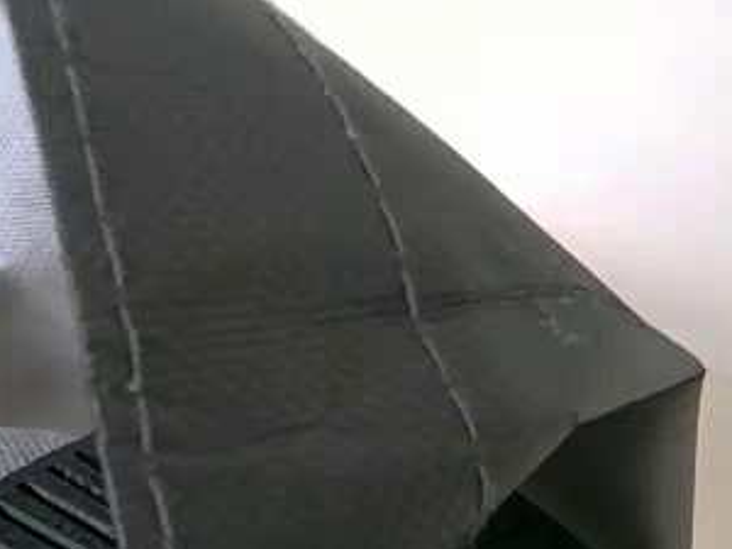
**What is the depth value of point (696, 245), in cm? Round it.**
Approx. 45 cm.

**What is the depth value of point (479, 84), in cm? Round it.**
Approx. 47 cm.

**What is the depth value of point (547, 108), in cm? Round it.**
Approx. 45 cm.

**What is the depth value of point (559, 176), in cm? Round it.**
Approx. 47 cm.

